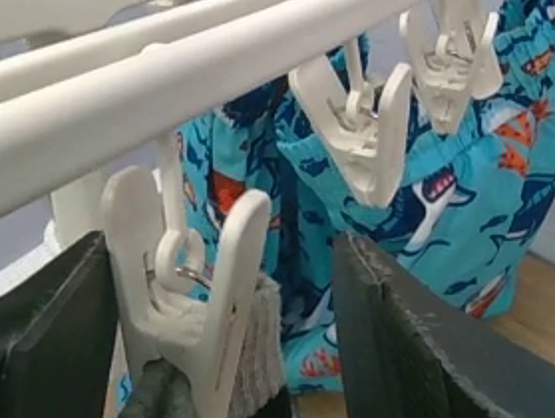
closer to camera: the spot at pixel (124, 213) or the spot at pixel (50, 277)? the spot at pixel (50, 277)
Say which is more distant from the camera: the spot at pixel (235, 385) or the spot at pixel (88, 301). the spot at pixel (235, 385)
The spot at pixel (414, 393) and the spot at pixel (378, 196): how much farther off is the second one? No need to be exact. about 13 cm
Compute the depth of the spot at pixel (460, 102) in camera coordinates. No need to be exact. about 27 cm
